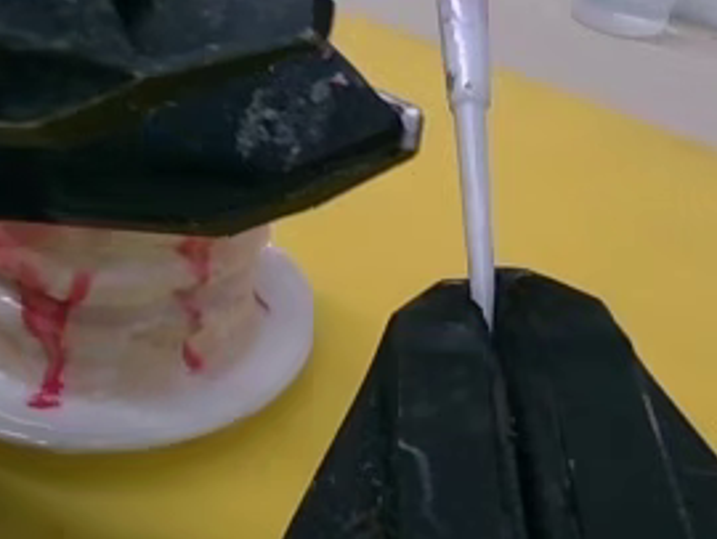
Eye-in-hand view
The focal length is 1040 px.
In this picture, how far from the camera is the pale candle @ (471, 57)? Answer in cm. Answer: Roughly 10.1 centimeters.
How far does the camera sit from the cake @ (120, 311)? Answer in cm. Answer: Roughly 25.7 centimeters from the viewpoint.
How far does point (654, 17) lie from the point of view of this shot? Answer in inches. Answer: The depth is 26.1 inches.
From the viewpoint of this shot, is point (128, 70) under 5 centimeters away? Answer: no
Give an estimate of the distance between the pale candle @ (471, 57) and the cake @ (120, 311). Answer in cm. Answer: My estimate is 17.3 centimeters.
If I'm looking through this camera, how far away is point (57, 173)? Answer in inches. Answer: I'd estimate 6.1 inches.
